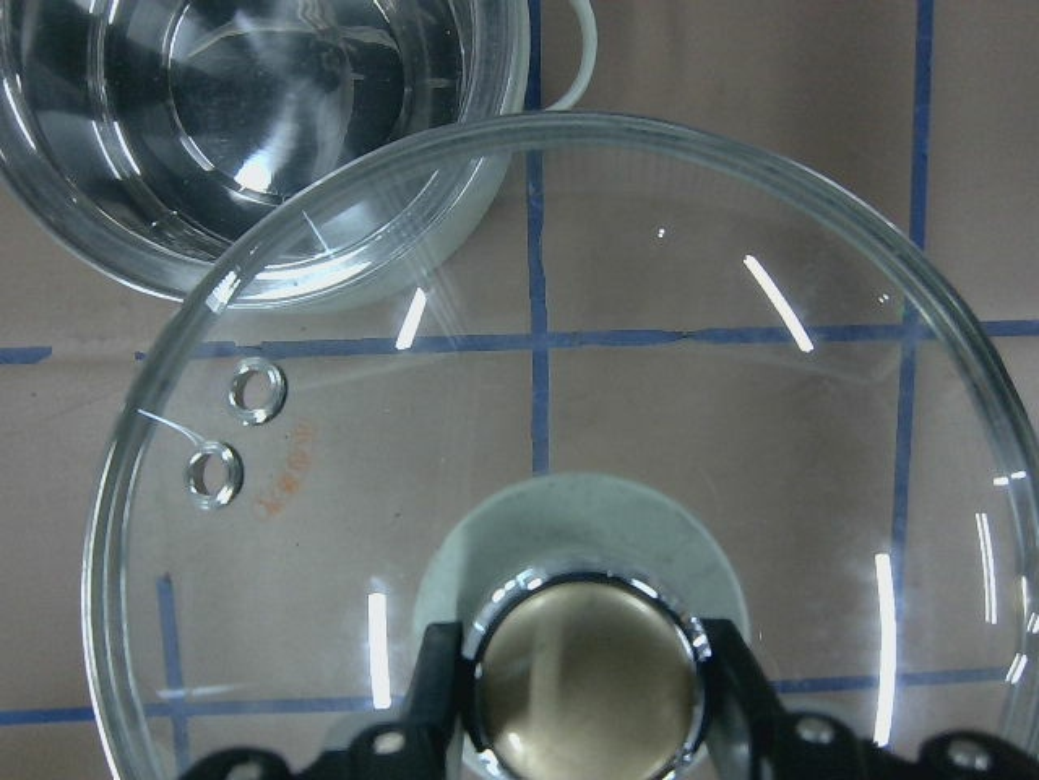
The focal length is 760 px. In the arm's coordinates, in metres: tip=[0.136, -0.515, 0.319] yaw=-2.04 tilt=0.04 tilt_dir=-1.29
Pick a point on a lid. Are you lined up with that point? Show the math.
Lid: at (672, 324)
Spot straight below the gripper: (578, 662)
Error right in the picture: about 0.092 m
Error up in the picture: about 0.071 m
Picture right, in the arm's axes = (cos(yaw), sin(yaw)) = (cos(-2.04), sin(-2.04)) = (-0.452, -0.892)
Picture up, in the arm's axes = (-sin(yaw), cos(yaw)) = (0.892, -0.452)
Move = error right * picture right + error up * picture up = 0.092 * (-0.452, -0.892) + 0.071 * (0.892, -0.452) = (0.022, -0.114) m
Goal = tip + move = (0.136, -0.515) + (0.022, -0.114) = (0.158, -0.629) m
Distance to move = sqrt(0.022^2 + (-0.114)^2) = 0.116 m
Lined up (within 0.02 m)? 0.116 >= 0.02, so no
